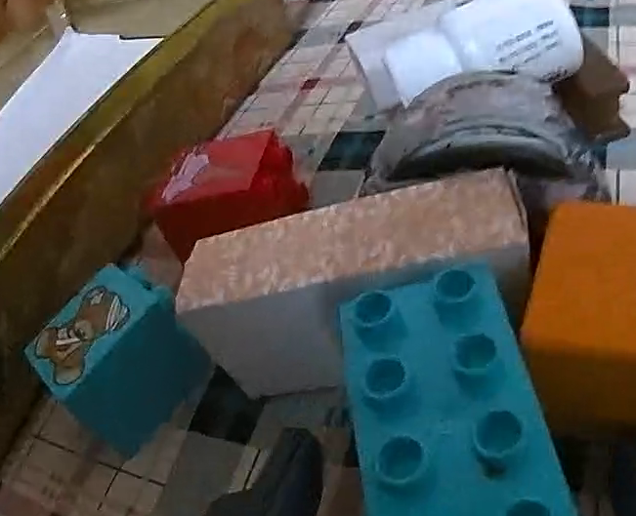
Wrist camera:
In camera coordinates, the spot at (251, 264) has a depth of 13.2 cm.
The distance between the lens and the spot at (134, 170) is 22.4 cm.
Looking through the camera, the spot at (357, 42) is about 20.7 cm away.
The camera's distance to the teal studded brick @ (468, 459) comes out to 8.7 cm.
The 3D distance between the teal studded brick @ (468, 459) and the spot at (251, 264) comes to 6.6 cm.
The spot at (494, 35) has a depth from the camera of 16.0 cm.
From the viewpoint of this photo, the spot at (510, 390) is 9.3 cm away.
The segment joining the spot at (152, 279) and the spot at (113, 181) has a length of 3.9 cm.
